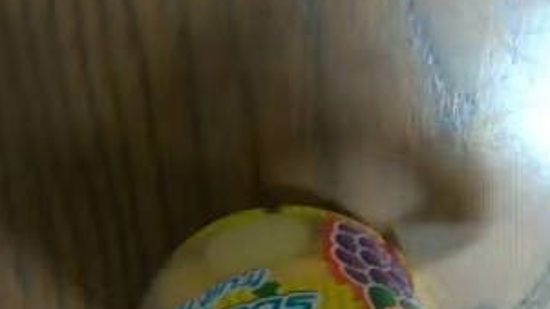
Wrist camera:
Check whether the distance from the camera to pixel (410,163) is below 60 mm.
no
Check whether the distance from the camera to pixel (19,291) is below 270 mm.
yes
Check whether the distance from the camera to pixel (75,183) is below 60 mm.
no
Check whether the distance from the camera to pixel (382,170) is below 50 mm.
no
